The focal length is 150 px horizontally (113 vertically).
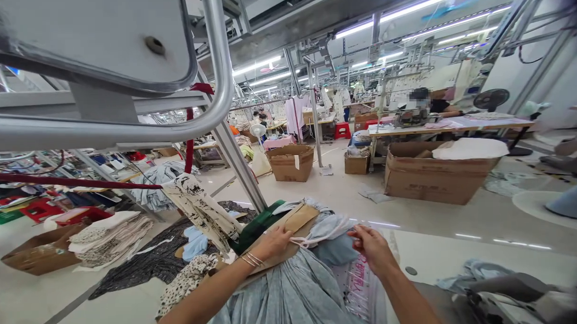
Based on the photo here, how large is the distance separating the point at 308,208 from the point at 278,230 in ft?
0.615

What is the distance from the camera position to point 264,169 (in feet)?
8.572

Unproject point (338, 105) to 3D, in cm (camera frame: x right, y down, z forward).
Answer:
(135.4, -207.5, 443.1)

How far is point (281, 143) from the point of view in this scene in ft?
10.510

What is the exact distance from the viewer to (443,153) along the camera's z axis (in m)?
1.706

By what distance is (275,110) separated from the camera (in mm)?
4664

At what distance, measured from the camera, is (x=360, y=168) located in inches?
85.97

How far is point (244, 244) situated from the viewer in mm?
595

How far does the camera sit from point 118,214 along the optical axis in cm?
177.2

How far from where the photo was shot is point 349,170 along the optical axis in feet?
7.260

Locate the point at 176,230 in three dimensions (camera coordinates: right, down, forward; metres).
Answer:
(-1.455, 1.180, 1.723)

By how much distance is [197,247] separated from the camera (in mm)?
1381

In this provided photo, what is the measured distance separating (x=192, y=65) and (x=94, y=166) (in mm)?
2291

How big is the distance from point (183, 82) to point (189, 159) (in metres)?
0.363

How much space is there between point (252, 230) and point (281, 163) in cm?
145.4

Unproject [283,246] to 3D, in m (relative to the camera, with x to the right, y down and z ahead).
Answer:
(-0.017, 0.339, 0.444)
